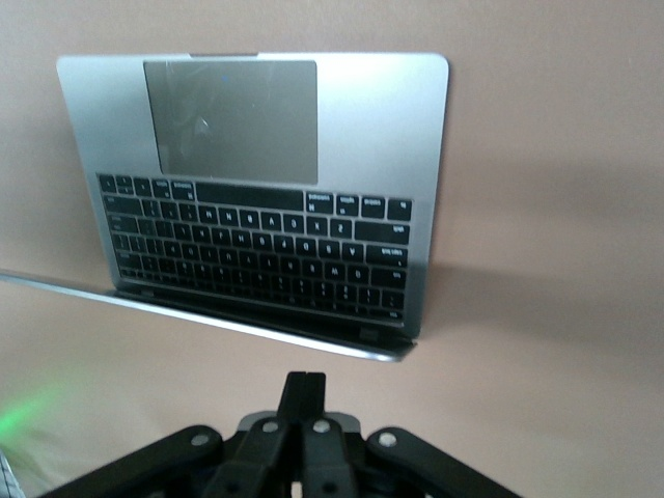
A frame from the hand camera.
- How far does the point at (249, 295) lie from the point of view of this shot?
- 35.6 cm
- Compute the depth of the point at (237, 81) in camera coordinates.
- 28.4 cm
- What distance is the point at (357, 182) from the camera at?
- 28.8 cm
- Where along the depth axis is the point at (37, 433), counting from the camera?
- 57.9 cm
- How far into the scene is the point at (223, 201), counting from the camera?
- 32.5 cm
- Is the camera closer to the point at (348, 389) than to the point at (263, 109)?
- nope
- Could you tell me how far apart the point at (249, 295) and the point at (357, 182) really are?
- 14.5 cm
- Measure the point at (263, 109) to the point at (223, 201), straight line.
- 8.2 cm
